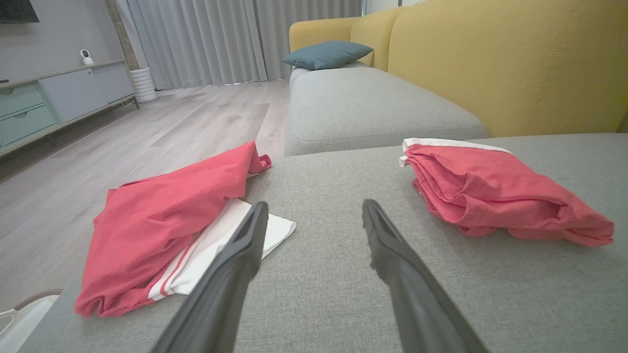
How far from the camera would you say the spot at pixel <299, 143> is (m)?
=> 0.644
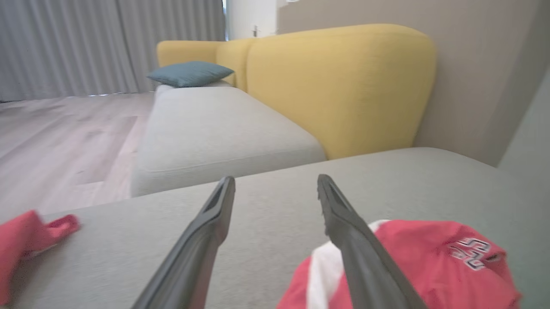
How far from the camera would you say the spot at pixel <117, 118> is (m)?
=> 1.920
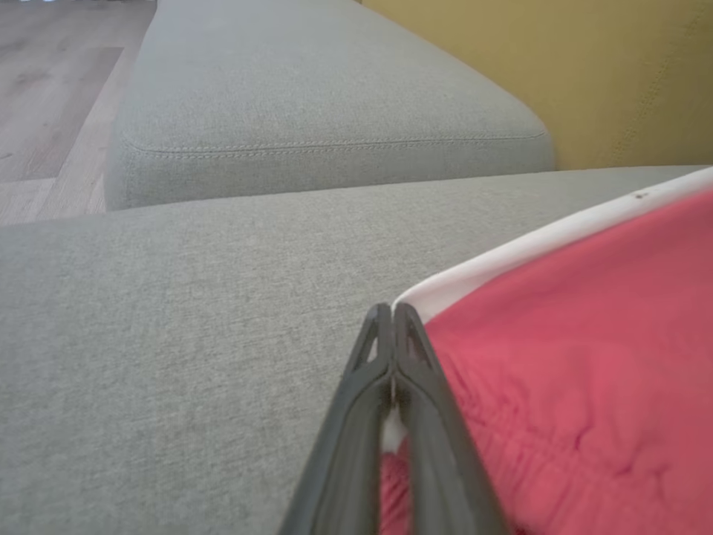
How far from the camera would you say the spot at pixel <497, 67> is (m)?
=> 0.635
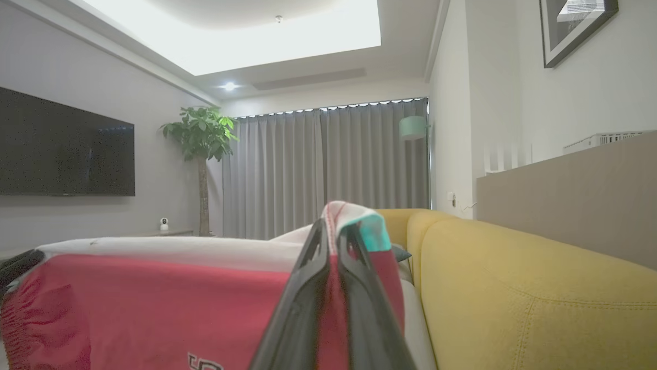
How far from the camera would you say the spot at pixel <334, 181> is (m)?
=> 3.791
